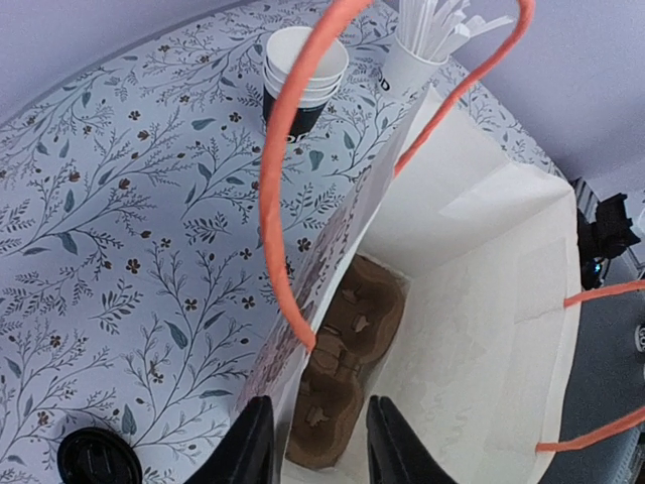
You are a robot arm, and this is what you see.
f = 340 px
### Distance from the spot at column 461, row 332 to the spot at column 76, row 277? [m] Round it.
0.39m.

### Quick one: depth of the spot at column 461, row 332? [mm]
227mm.

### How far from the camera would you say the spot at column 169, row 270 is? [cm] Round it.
35cm.

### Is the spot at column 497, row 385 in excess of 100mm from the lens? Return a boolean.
True

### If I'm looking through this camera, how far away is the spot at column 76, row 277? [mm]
317mm.

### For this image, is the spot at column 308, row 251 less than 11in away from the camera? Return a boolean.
False

